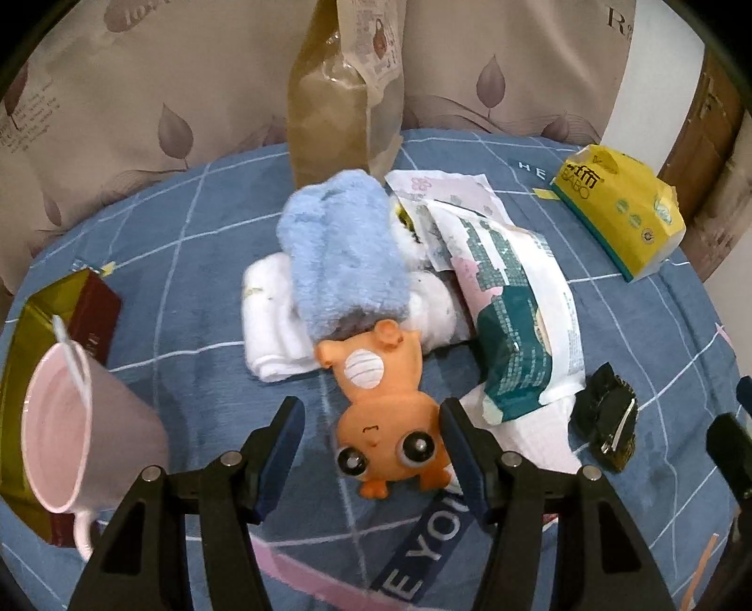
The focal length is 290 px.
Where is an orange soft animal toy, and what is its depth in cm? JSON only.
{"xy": [387, 434], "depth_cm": 11.2}
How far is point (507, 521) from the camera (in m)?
0.050
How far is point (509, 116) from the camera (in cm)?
33.0
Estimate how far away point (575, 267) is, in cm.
21.4
